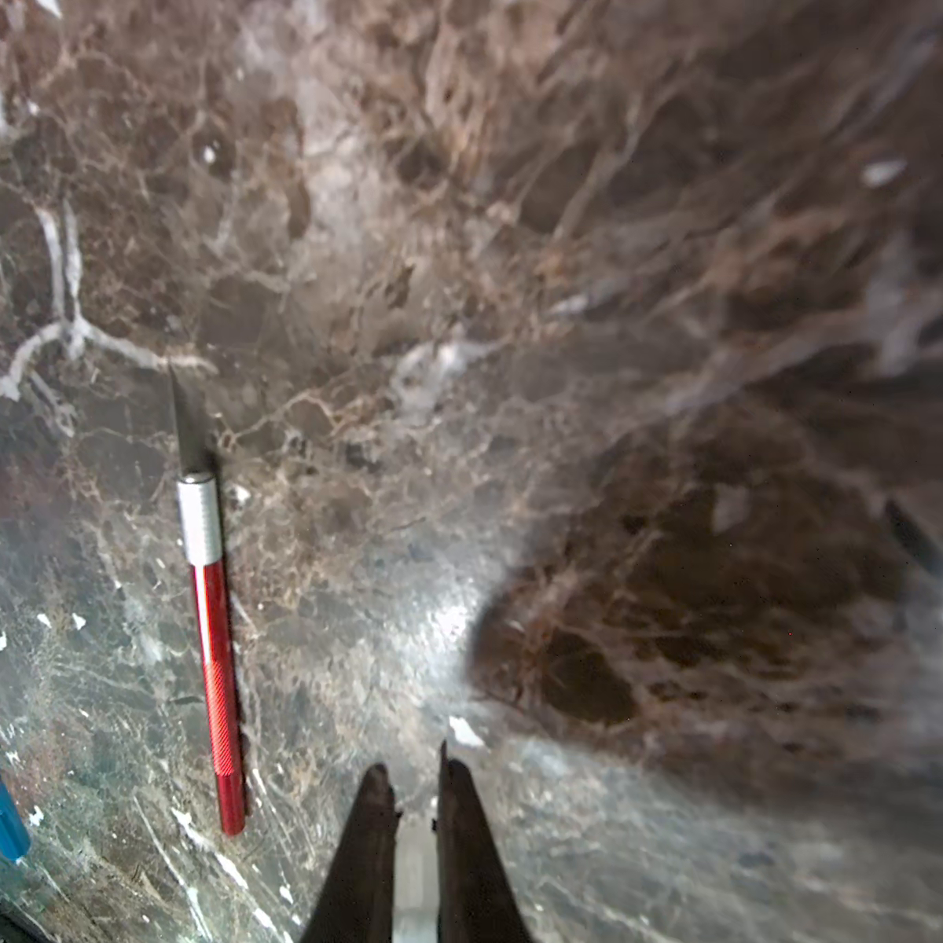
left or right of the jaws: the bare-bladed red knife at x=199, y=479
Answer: The answer is left.
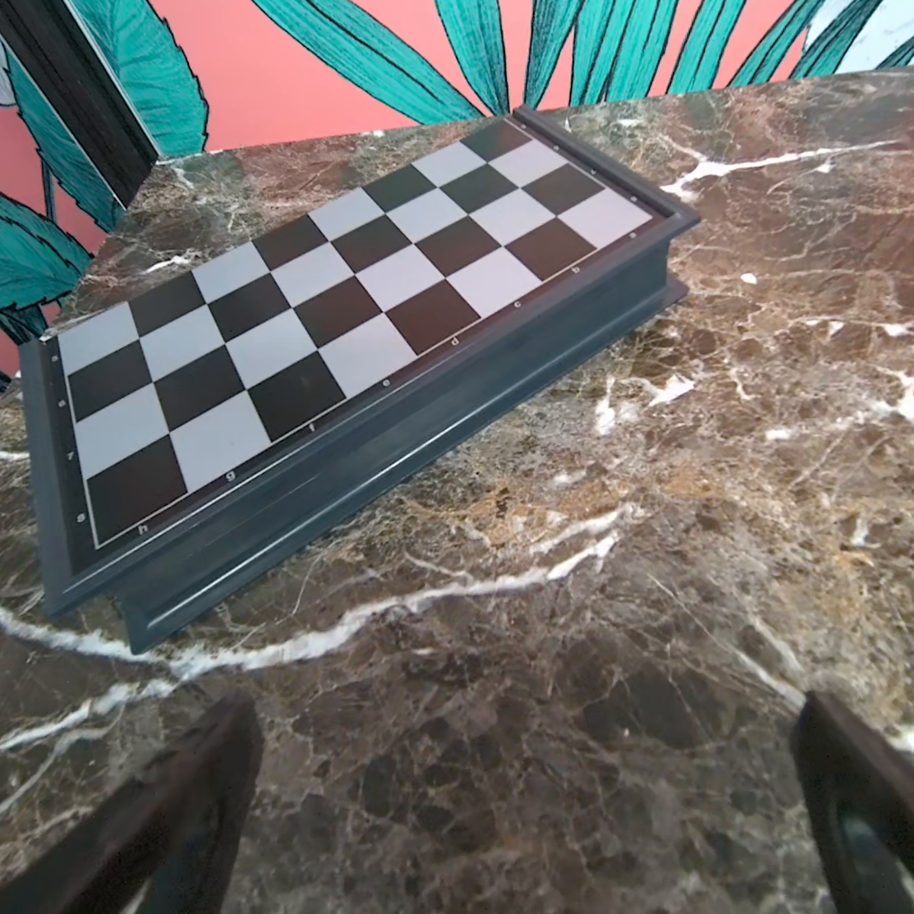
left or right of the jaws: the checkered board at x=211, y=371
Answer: The answer is left.
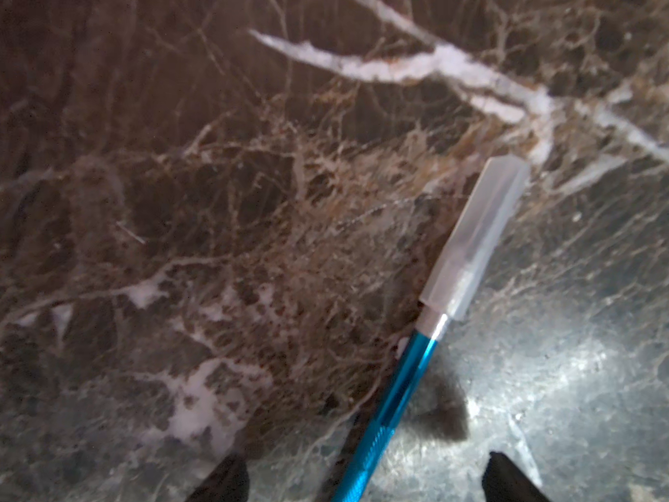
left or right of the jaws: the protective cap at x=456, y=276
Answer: The answer is right.
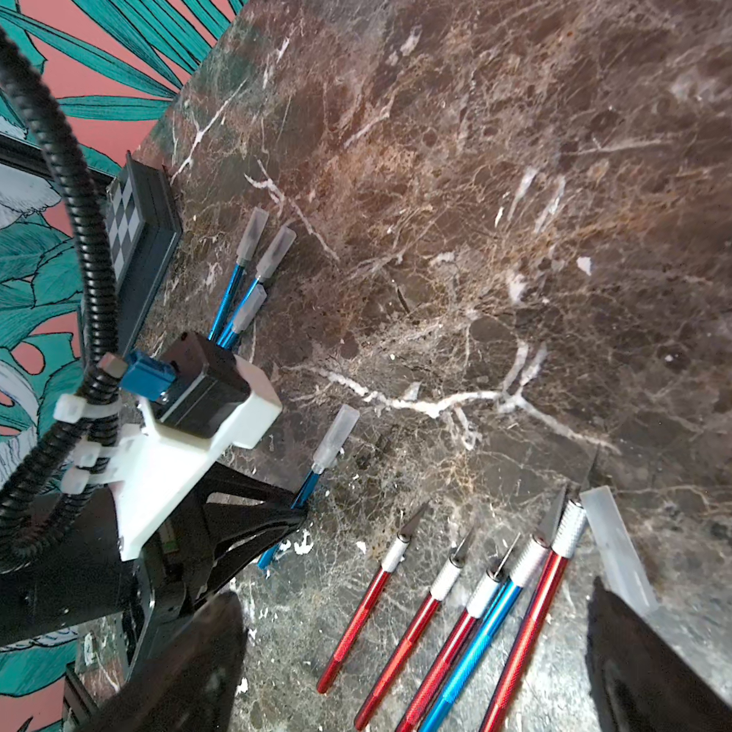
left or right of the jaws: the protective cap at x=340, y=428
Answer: The answer is left.
